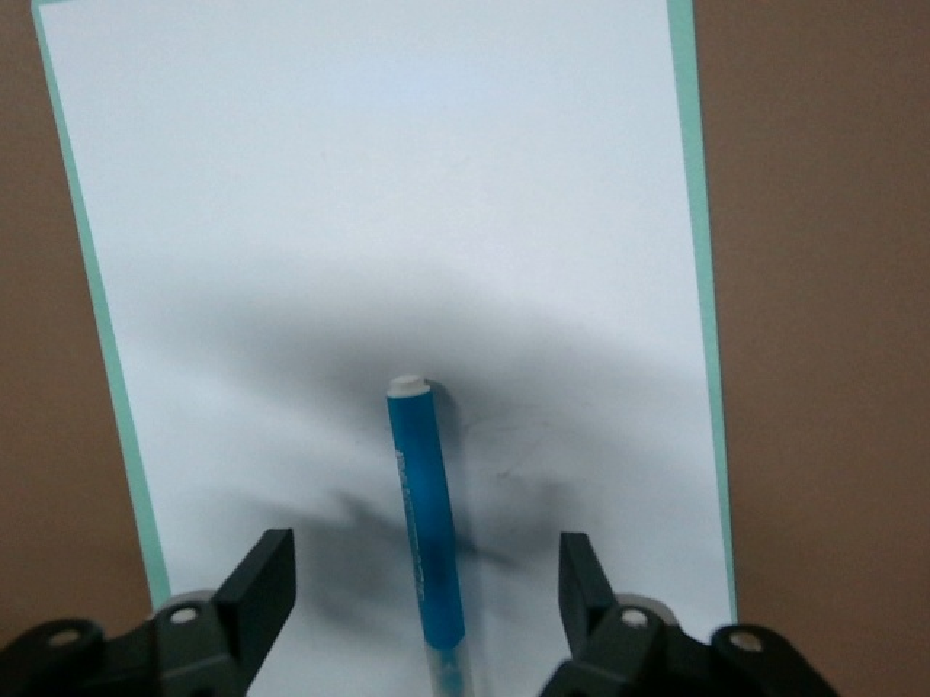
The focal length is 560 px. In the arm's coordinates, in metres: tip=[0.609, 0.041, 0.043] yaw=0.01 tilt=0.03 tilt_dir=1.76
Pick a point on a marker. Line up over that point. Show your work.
Marker: at (430, 530)
Going straight down, the gripper lands at: (436, 514)
Offset right in the image ≈ -0.002 m
Offset up in the image ≈ -0.006 m
Image right, in the arm's axes = (cos(yaw), sin(yaw)) = (cos(0.01), sin(0.01)) = (1.000, 0.010)
Image up, in the arm's axes = (-sin(yaw), cos(yaw)) = (-0.010, 1.000)
Move = offset right × image right + offset up × image up = -0.002 × (1.000, 0.010) + (-0.006) × (-0.010, 1.000) = (-0.002, -0.006) m
Target = tip + move = (0.609, 0.041) + (-0.002, -0.006) = (0.607, 0.035) m
Length of the move = √((-0.002)² + (-0.006)²) = 0.006 m
Lined up before moving (within 0.02 m)? 0.006 < 0.02, so yes
